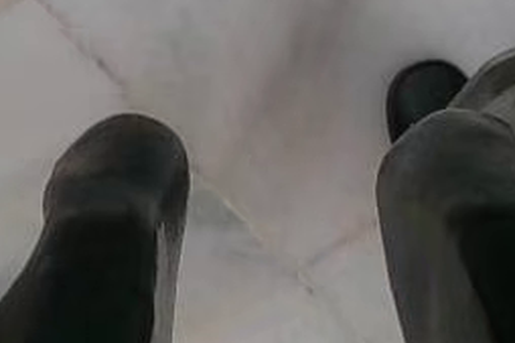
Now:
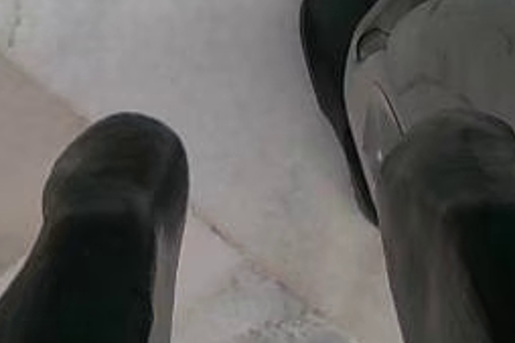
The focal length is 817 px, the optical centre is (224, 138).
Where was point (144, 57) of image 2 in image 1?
out of view
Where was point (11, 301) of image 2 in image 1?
on the gripper
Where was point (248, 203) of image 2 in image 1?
[138, 42]
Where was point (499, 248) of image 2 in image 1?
on the gripper
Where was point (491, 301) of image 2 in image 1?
on the gripper
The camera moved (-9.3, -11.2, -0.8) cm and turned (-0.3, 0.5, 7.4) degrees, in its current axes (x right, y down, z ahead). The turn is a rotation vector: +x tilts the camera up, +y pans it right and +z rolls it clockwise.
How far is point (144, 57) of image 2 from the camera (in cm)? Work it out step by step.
Same point in image 1: out of view, so can't triangulate
Depth ≈ 58.3 cm
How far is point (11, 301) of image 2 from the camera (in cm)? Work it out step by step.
Same point in image 1: it moves with the camera, so can't triangulate
Depth ≈ 7.1 cm
